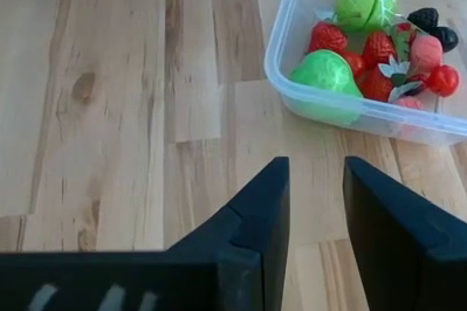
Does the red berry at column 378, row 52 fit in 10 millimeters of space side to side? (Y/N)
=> N
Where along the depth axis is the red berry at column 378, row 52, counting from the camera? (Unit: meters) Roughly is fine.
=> ~0.31 meters
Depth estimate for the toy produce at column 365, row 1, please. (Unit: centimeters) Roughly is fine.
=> ~31 centimeters
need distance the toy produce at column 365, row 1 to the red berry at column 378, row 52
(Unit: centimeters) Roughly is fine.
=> ~4 centimeters
